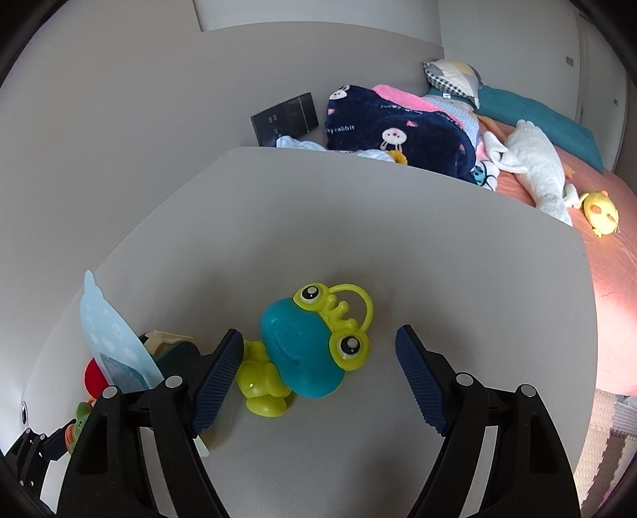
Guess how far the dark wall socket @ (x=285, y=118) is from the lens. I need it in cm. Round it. 40cm
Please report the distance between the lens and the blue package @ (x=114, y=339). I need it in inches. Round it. 3in
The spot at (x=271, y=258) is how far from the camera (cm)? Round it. 18cm
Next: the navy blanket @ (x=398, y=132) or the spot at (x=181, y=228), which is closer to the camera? the spot at (x=181, y=228)
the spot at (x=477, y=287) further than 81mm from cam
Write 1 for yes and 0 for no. 1
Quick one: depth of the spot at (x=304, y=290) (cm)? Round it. 12cm
